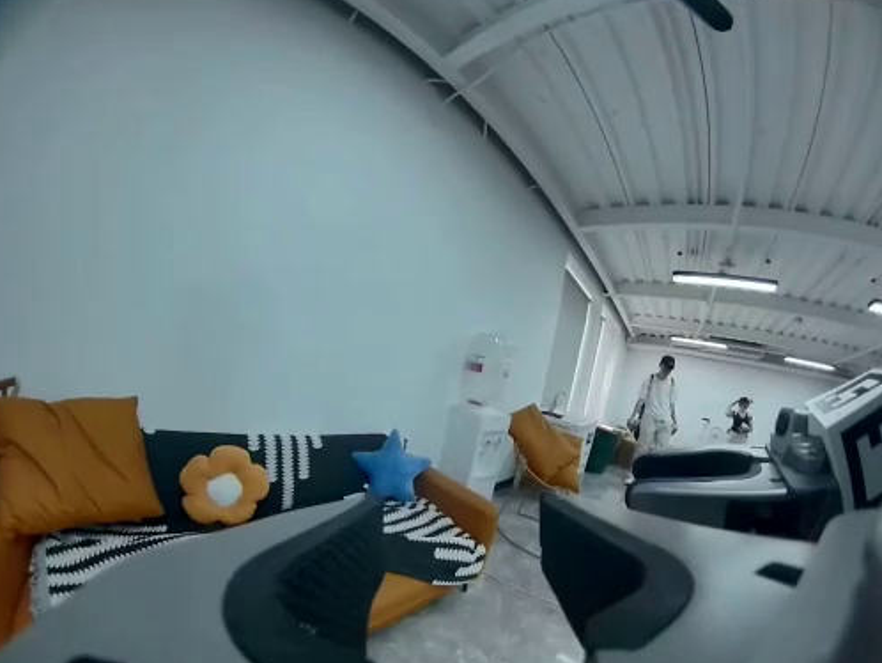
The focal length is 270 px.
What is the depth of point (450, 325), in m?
1.512
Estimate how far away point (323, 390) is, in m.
1.047
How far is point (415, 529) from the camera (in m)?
0.914
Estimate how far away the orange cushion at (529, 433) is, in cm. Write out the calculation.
Real size ≈ 44.6 cm
Edge pixels: (512, 414), (560, 468)
Size in the image = √((560 - 512)² + (468 - 414)²) = 72 px
Distance from the camera = focal length · real size / size in the image = 270 · 44.6 / 72 = 167.2 cm
